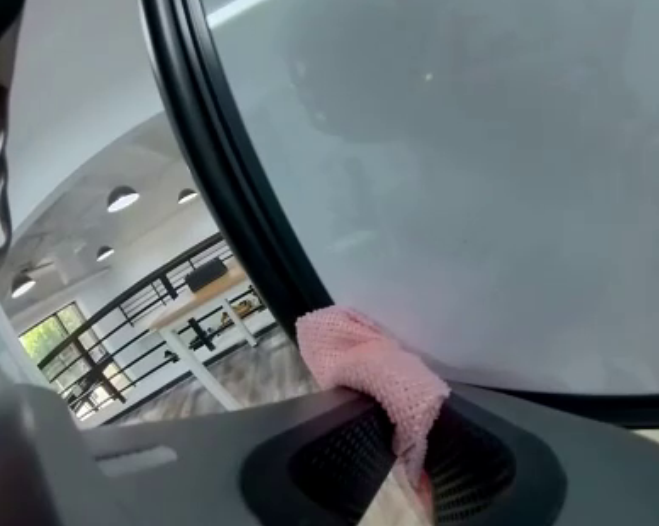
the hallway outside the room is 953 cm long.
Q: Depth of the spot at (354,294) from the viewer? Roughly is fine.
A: 0.11 m
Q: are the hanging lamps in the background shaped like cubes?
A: no, they're dome shaped
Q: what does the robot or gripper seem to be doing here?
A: it seems to be wiping a pale, smooth surface with a cloth.
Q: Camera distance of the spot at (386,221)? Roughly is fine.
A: 0.07 m
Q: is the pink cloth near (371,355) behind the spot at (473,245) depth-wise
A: yes
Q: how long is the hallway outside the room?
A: the hallway is 953 cm long.
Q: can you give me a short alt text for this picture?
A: a gripper holds a pink cloth against a pale panel with a black frame, with a railing and hanging lamps in the background.
